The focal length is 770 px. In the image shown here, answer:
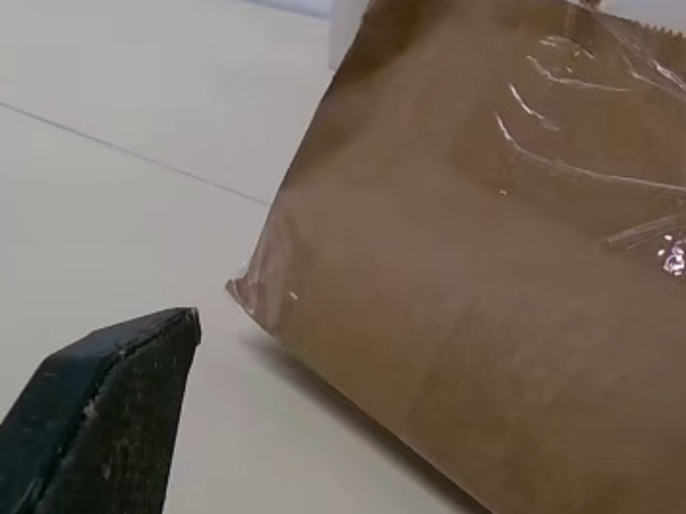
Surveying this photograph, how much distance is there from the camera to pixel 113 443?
2.93 inches

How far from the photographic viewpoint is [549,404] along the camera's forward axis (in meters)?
0.192

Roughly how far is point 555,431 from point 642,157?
74mm

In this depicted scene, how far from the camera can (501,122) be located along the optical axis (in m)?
0.222

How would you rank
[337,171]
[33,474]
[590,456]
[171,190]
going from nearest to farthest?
[33,474] < [590,456] < [337,171] < [171,190]

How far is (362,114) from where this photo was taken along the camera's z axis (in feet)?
0.820

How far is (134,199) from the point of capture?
1.257ft

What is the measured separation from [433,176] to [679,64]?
0.075m

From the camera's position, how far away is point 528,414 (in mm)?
195

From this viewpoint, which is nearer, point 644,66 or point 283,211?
point 644,66

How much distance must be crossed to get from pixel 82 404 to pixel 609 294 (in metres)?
0.153

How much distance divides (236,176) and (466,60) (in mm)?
207

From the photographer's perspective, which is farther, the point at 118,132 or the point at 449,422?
the point at 118,132

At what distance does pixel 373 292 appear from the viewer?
0.750ft

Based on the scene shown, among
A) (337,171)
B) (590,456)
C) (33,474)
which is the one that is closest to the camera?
(33,474)

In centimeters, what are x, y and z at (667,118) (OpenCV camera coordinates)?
(8.4, -3.6, 19.2)

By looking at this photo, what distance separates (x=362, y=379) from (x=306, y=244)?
48mm

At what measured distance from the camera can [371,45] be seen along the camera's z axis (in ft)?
0.825

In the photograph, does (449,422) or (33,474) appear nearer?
(33,474)

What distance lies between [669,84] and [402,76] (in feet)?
0.277

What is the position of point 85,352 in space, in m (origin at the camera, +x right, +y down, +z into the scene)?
(-0.026, 0.010, 0.080)

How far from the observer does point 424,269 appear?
221mm

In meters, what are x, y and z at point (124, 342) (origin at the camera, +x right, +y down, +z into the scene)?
(-0.023, 0.009, 0.083)
